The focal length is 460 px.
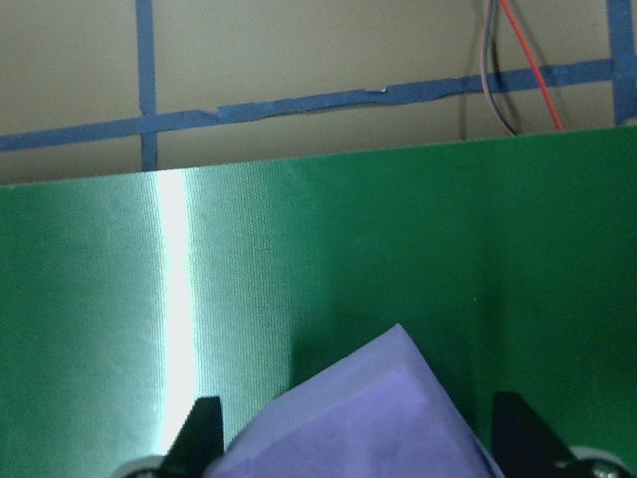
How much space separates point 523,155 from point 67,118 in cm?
25.2

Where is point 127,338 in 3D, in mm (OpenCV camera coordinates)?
(-78, 40, 185)

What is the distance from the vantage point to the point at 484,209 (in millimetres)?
155

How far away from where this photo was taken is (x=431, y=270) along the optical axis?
15.9cm

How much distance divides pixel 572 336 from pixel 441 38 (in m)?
0.152

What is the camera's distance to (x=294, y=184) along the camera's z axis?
0.557 feet

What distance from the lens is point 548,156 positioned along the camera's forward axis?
5.92 inches

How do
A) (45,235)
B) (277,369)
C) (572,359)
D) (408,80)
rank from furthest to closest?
(408,80) → (45,235) → (277,369) → (572,359)

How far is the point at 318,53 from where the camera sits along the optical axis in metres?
0.239

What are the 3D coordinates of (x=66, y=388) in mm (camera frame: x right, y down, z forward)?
(-106, 62, 190)

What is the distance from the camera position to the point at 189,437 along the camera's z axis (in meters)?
0.121

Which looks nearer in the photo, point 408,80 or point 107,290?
point 107,290

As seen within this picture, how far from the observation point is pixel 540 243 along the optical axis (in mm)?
152

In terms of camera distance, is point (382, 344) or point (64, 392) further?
point (64, 392)

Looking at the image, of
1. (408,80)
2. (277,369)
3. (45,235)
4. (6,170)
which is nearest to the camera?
(277,369)

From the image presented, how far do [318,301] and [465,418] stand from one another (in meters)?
0.064

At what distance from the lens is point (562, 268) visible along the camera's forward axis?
0.150 metres

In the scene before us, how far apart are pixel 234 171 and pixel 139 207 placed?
0.043m

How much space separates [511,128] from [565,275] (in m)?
0.095

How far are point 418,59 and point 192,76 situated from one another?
12.2cm

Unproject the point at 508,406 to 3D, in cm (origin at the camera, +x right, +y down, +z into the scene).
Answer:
(5.4, 4.9, 13.4)

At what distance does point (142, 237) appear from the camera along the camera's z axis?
0.184 m

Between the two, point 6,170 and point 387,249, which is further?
point 6,170
